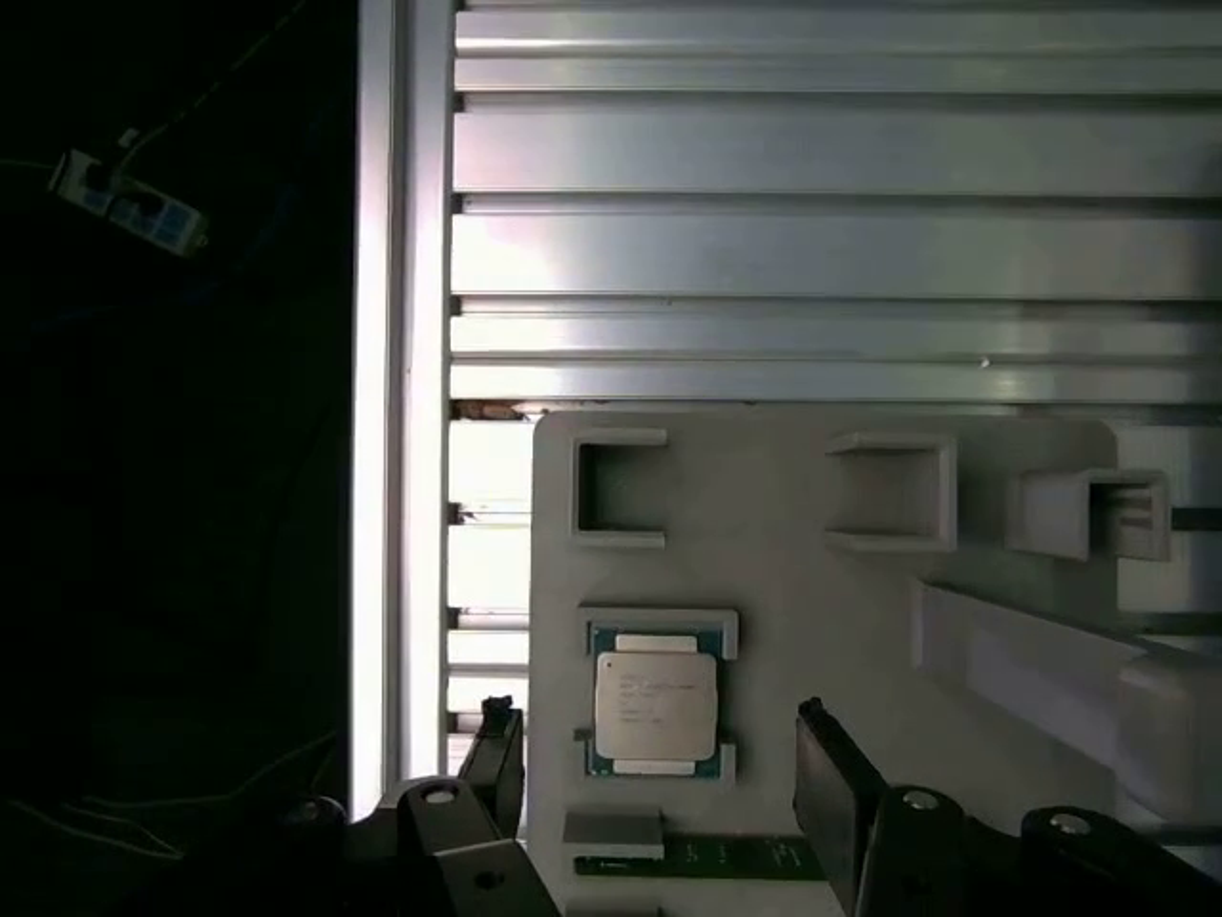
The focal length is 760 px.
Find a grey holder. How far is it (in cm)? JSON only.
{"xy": [898, 507], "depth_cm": 27.7}
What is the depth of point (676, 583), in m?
0.281
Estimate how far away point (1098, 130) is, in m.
0.285
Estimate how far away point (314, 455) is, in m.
1.118
